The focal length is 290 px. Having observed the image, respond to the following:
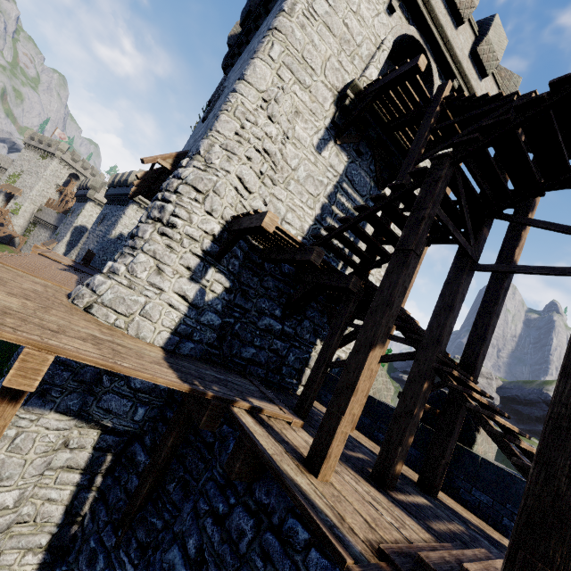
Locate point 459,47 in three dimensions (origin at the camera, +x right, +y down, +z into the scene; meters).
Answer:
(6.95, -9.52, 11.43)

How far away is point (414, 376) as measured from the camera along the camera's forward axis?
16.4ft

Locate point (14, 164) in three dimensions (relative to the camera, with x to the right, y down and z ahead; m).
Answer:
(-56.73, -25.33, 59.81)

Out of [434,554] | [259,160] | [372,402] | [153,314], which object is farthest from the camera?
[372,402]

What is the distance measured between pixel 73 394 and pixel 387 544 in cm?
573

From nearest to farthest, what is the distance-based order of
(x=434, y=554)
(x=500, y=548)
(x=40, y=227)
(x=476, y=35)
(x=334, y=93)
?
1. (x=434, y=554)
2. (x=500, y=548)
3. (x=334, y=93)
4. (x=476, y=35)
5. (x=40, y=227)

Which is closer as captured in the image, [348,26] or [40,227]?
[348,26]

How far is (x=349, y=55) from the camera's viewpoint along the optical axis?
30.3 feet

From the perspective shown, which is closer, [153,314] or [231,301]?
[153,314]

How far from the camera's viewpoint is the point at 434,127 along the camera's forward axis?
25.2 ft

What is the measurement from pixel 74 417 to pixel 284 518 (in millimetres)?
4591

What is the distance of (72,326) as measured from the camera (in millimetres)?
4801

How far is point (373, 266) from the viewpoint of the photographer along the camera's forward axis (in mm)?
6707

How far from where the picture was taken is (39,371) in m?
3.43

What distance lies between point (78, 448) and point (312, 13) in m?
12.6

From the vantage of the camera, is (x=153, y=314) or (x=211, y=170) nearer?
(x=153, y=314)

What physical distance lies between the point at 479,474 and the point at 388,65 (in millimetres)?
14353

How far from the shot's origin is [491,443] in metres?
6.68

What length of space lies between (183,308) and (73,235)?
47.9 metres

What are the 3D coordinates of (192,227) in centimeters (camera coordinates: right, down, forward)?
(-218, -135, 668)

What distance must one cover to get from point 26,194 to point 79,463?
2905 inches

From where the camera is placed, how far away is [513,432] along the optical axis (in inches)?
192

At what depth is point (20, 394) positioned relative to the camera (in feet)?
12.3
